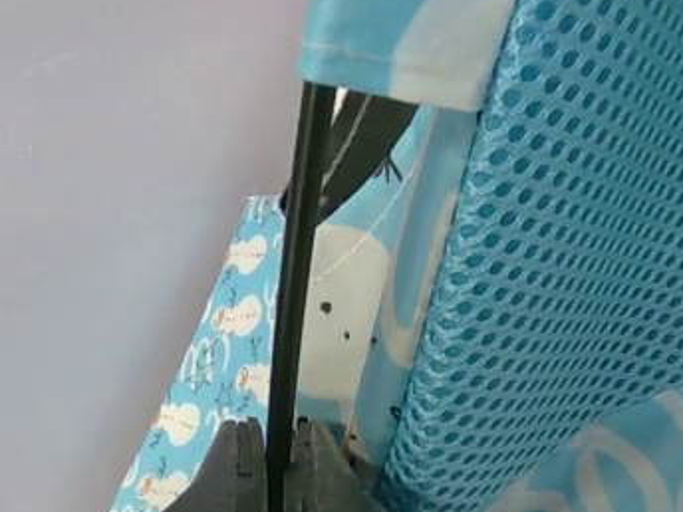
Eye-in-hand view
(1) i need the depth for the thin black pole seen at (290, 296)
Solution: 0.119 m
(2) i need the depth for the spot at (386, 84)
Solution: 0.113 m
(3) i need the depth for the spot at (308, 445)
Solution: 0.120 m
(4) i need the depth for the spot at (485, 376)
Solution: 0.142 m
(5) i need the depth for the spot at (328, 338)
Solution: 0.138 m
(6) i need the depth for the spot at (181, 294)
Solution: 0.660 m
